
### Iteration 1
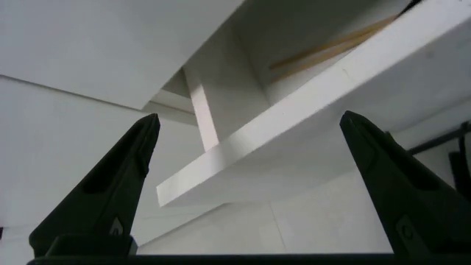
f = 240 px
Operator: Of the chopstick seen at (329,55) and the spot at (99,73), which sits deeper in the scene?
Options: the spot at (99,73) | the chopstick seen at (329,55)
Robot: the chopstick seen at (329,55)
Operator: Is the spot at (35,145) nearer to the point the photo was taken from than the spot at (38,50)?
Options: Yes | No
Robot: No
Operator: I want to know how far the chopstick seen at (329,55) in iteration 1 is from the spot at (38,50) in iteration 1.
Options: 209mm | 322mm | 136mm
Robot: 322mm

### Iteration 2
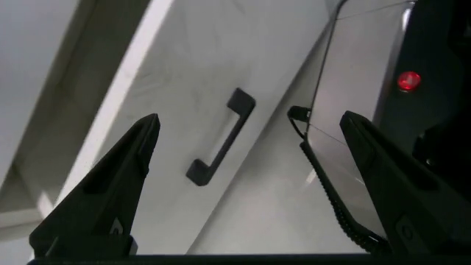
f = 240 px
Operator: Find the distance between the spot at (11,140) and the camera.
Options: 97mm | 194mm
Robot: 194mm
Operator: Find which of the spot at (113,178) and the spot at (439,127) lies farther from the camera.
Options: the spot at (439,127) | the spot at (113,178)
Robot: the spot at (439,127)
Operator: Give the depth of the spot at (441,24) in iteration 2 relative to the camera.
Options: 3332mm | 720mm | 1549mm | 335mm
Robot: 335mm
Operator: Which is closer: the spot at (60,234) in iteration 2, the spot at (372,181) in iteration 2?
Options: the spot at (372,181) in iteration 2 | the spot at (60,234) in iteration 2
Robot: the spot at (60,234) in iteration 2
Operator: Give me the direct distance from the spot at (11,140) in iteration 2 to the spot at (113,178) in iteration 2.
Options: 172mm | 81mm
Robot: 172mm
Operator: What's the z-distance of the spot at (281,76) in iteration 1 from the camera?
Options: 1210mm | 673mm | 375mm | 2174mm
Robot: 375mm
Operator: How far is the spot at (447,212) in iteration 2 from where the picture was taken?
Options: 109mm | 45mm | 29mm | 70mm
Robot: 70mm
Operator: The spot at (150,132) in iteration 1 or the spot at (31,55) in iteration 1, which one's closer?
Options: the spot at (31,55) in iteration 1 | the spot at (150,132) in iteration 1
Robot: the spot at (150,132) in iteration 1
